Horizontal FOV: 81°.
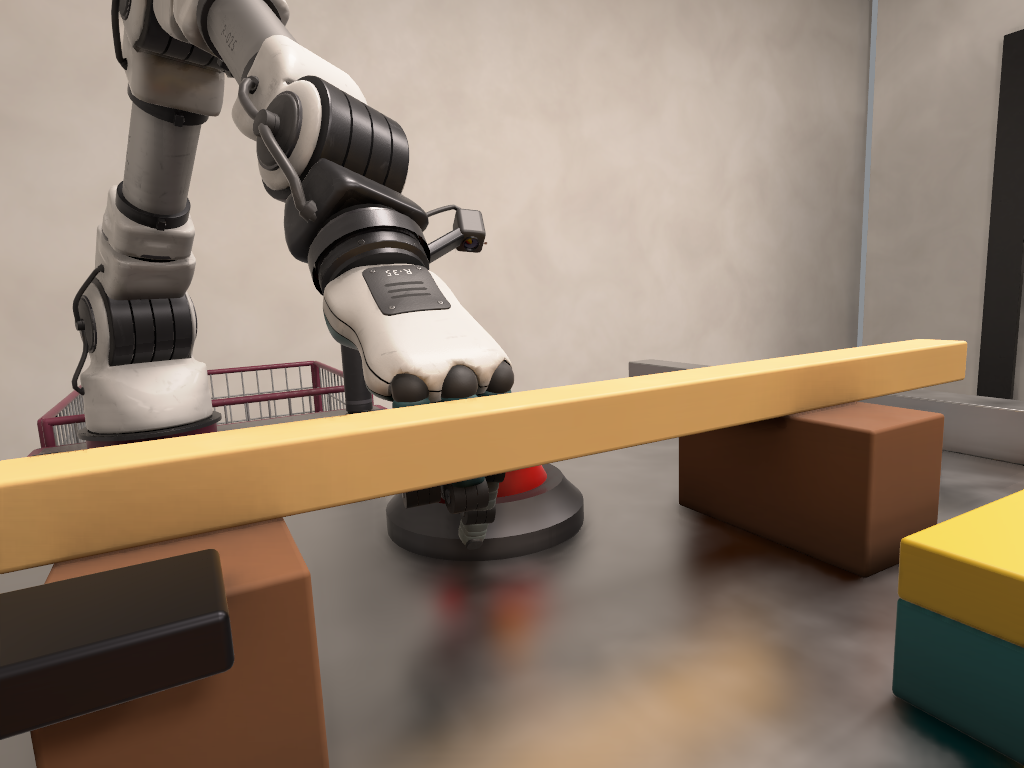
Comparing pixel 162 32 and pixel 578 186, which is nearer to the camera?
pixel 162 32

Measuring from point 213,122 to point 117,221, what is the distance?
158.7 cm

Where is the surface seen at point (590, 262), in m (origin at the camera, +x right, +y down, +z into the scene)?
(0.366, -0.567, 2.812)

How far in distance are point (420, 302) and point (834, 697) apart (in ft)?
0.74

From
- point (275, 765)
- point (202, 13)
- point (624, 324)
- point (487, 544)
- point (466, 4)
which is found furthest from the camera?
point (624, 324)

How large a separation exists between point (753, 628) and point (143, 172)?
741 millimetres

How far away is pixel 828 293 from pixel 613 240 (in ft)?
5.49

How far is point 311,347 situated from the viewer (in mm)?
2250

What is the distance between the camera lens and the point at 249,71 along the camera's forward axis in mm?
383

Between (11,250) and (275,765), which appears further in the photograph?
(11,250)

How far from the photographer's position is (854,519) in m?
0.28

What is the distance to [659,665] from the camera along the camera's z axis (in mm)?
221

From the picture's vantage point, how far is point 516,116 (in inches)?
100.27

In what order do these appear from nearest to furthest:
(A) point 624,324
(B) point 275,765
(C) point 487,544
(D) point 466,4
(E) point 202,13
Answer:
(B) point 275,765 → (C) point 487,544 → (E) point 202,13 → (D) point 466,4 → (A) point 624,324

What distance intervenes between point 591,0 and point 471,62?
0.69 metres

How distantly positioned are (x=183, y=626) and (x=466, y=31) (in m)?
2.71

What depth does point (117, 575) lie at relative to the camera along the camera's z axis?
136mm

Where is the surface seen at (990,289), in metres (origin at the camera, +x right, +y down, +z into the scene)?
(2.478, -0.489, 3.121)

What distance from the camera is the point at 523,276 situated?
2649mm

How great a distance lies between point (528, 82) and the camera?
255.6 centimetres

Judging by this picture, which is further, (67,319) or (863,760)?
(67,319)

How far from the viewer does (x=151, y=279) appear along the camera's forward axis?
755mm

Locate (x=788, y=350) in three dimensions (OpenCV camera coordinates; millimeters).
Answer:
(1634, -198, 3562)
